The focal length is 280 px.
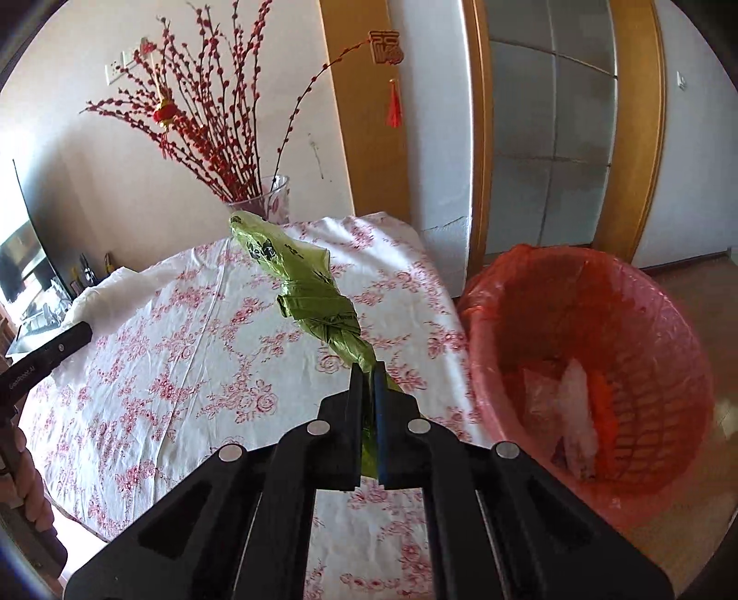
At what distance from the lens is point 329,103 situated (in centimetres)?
58.9

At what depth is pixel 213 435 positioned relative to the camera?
0.574 feet

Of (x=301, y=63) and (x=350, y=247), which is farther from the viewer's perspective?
(x=301, y=63)

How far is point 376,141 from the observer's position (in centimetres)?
65.2

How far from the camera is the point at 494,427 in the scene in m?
0.15

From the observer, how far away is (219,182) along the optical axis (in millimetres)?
444

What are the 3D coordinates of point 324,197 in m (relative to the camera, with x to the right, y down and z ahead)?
(-0.122, -0.291, 0.767)

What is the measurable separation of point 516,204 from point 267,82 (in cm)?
112.9

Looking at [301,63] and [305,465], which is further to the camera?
[301,63]

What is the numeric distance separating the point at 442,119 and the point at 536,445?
29.96 inches

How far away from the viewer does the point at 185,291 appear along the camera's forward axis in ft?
1.03

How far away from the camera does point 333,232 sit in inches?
13.65

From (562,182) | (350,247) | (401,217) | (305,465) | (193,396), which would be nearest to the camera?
(305,465)

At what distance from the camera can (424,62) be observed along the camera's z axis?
52.0cm

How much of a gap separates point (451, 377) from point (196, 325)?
26.0cm

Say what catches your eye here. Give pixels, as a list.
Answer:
- red bag (591,369)

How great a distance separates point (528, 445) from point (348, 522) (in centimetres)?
11.6

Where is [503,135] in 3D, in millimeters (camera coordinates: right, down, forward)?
(552, -668, 926)
